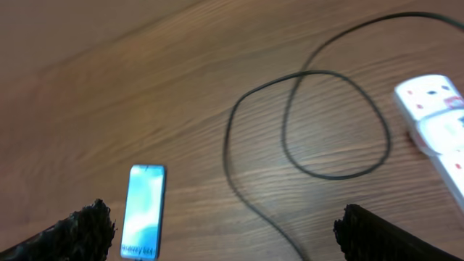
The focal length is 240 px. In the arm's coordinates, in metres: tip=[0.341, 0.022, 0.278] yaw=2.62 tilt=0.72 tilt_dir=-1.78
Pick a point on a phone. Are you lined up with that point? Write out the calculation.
Phone: pixel (141, 240)
Going straight down, the gripper lands at: (279, 195)
Gap right in the picture ≈ -0.239 m
Gap up in the picture ≈ -0.078 m
Picture right, in the arm's axes = (cos(yaw), sin(yaw)) = (cos(2.62), sin(2.62)) = (-0.867, 0.498)
Picture up, in the arm's axes = (-sin(yaw), cos(yaw)) = (-0.498, -0.867)
Move = gap right * picture right + gap up * picture up = -0.239 * (-0.867, 0.498) + (-0.078) * (-0.498, -0.867) = (0.246, -0.051) m
Goal = tip + move = (0.341, 0.022) + (0.246, -0.051) = (0.587, -0.029) m
Distance to move = sqrt(0.246^2 + (-0.051)^2) = 0.251 m
Lined up (within 0.02 m)? 0.251 >= 0.02, so no
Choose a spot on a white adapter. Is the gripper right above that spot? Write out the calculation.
White adapter: pixel (429, 101)
Going straight down, the gripper lands at: (279, 195)
Gap right in the picture ≈ 0.208 m
Gap up in the picture ≈ 0.126 m
Picture right, in the arm's axes = (cos(yaw), sin(yaw)) = (cos(2.62), sin(2.62)) = (-0.867, 0.498)
Picture up, in the arm's axes = (-sin(yaw), cos(yaw)) = (-0.498, -0.867)
Move = gap right * picture right + gap up * picture up = 0.208 * (-0.867, 0.498) + 0.126 * (-0.498, -0.867) = (-0.243, -0.006) m
Goal = tip + move = (0.341, 0.022) + (-0.243, -0.006) = (0.098, 0.016) m
Distance to move = sqrt((-0.243)^2 + (-0.006)^2) = 0.243 m
Lined up (within 0.02 m)? 0.243 >= 0.02, so no
